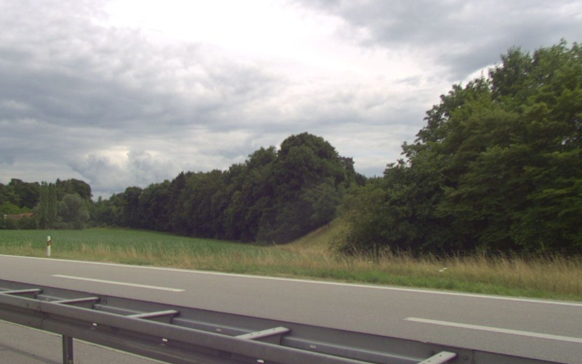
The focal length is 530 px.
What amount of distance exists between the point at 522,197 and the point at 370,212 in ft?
28.3

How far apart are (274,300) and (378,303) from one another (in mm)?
2255

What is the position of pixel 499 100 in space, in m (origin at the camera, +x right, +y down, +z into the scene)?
(13.10, -4.97, 35.90)

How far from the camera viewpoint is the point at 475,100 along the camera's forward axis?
35.7m

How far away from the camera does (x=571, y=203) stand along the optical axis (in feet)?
83.3

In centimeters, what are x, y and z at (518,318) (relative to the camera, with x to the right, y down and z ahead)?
(398, 237, 978)

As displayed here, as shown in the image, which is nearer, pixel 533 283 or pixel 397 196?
pixel 533 283

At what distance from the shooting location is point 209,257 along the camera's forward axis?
2547cm

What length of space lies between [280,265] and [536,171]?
13.4 metres

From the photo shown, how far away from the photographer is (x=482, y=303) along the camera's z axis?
11412 mm

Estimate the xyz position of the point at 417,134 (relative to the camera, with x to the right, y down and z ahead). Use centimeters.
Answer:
(1015, -371, 4498)

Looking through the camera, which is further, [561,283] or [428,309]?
[561,283]

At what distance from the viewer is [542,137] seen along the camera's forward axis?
99.8 ft

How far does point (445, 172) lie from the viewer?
108ft

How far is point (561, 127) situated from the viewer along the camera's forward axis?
92.0 ft

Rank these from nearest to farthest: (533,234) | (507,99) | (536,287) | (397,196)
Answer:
(536,287) → (533,234) → (397,196) → (507,99)

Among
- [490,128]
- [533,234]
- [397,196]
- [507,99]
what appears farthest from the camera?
[507,99]

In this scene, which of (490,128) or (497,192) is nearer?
(490,128)

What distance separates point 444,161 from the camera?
32.8 metres

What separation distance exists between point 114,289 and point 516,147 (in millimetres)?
21801

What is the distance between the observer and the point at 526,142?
29.3 metres

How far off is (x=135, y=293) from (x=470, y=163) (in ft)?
75.6

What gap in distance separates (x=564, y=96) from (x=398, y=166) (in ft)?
31.9
